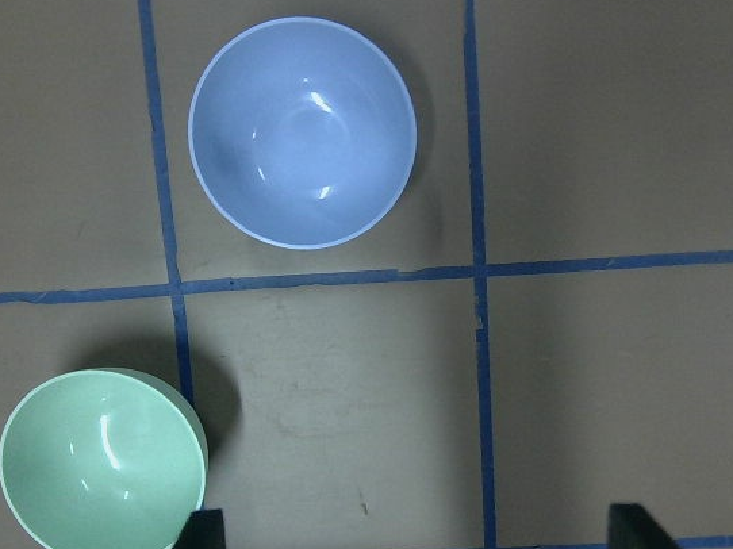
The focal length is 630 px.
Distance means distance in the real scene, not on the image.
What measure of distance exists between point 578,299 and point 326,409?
0.717 ft

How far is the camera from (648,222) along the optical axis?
0.485m

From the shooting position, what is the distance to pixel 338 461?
1.680 ft

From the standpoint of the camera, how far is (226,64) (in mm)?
417

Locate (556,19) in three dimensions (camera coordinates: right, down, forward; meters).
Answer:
(0.140, -0.188, 0.471)

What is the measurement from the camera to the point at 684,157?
1.572ft

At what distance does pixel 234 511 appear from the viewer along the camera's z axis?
519mm

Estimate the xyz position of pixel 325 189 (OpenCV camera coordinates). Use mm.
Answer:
(-31, -63, 472)

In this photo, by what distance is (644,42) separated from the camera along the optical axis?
0.472 metres

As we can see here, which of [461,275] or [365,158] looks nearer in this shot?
[365,158]

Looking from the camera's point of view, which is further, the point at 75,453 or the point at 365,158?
the point at 75,453

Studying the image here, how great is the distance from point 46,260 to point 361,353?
26.2 centimetres

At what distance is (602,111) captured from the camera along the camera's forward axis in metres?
0.477

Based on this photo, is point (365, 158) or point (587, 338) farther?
point (587, 338)

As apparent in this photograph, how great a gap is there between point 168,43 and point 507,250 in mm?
303

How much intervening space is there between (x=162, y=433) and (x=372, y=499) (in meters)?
0.180

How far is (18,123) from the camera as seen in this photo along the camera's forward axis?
1.597ft

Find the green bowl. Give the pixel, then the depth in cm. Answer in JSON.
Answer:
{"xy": [103, 469], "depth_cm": 50.2}
